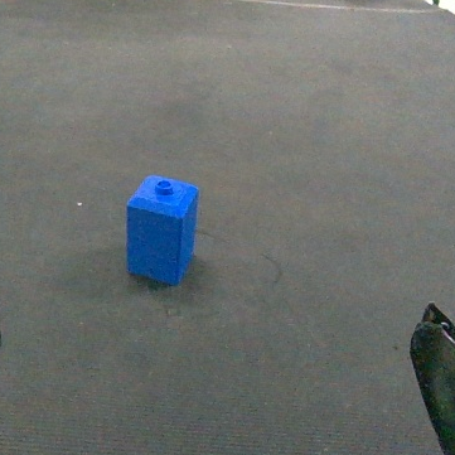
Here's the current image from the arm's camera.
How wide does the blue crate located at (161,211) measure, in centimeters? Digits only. 5.4
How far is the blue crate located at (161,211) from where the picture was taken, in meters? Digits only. 0.368
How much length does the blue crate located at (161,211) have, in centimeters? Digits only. 8.1
